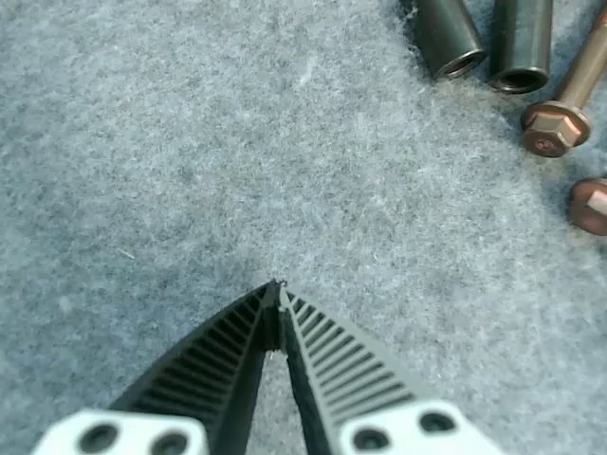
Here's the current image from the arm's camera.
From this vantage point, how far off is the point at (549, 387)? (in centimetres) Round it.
13 cm
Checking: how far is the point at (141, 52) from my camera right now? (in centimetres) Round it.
15 cm
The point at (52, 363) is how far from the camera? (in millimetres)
134 mm
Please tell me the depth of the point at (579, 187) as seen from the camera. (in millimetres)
133 mm
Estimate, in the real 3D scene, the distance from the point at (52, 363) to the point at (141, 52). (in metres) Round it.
0.11 m
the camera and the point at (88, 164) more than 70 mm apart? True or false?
True
